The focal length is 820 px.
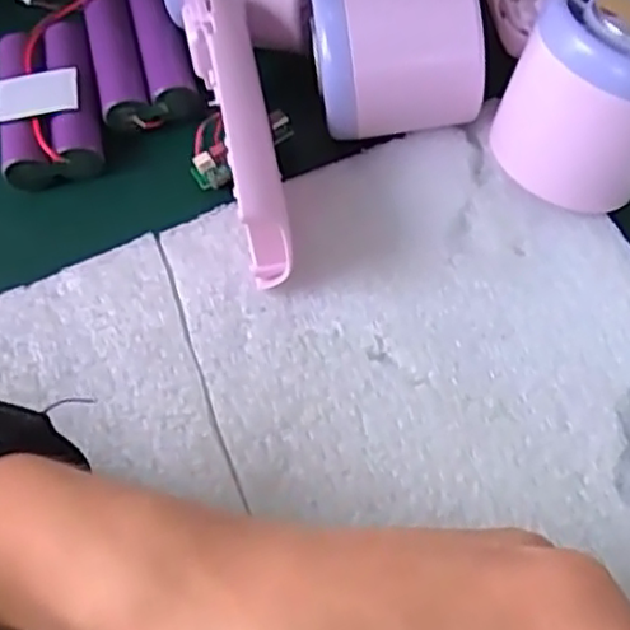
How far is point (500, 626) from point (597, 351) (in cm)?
11.7

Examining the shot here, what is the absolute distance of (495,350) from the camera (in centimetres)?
25.3

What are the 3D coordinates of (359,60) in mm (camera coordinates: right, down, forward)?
(16, -89, 285)

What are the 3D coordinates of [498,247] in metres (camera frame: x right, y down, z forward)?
(0.061, -0.022, 0.269)

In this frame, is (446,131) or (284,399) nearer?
(284,399)

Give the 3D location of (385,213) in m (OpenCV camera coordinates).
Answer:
(0.024, -0.035, 0.283)

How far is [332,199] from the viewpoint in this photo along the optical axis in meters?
0.290

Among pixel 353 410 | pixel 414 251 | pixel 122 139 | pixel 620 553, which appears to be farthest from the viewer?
pixel 122 139

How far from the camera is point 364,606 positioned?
0.157m

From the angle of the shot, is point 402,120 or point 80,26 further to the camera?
point 80,26

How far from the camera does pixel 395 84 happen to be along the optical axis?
0.957ft

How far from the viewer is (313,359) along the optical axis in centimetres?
25.9

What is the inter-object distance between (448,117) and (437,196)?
0.035 m

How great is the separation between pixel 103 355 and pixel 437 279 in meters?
0.110

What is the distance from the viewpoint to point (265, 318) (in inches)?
10.51

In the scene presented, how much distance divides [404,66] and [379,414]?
126 mm

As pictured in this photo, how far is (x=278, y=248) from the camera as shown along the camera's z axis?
0.255 m

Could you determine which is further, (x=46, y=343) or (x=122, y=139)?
(x=122, y=139)

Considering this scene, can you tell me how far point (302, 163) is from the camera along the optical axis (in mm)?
297

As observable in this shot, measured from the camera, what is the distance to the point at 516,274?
26.3 cm

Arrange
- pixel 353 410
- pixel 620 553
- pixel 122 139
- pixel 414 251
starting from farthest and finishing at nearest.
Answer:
pixel 122 139 > pixel 414 251 > pixel 353 410 > pixel 620 553

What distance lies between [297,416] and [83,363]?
71 mm

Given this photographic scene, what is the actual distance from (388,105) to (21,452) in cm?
17.4
